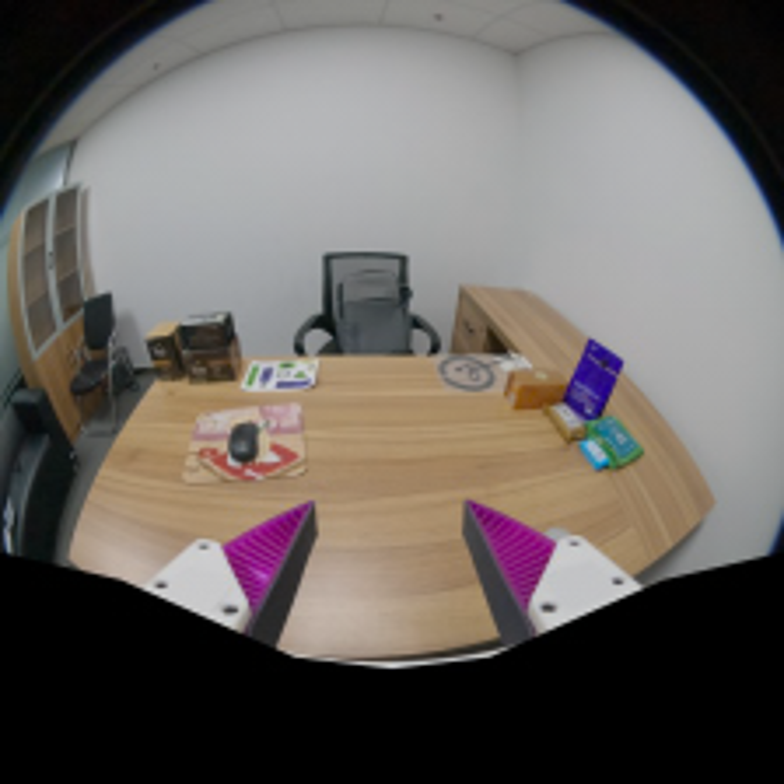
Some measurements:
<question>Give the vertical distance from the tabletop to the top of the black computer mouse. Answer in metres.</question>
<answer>It reaches 0.038m.</answer>
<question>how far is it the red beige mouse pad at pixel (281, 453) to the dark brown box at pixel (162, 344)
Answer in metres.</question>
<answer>Around 0.474m, point to point.</answer>
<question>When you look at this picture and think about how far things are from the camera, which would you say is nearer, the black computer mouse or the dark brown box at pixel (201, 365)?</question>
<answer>The closer one is the black computer mouse.</answer>
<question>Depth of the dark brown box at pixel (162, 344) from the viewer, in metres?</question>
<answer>I'd say 0.639m.</answer>
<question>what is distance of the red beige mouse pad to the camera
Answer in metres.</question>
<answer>It's 0.561m away.</answer>
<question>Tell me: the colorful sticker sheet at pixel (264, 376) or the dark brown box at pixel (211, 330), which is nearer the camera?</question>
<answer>the dark brown box</answer>
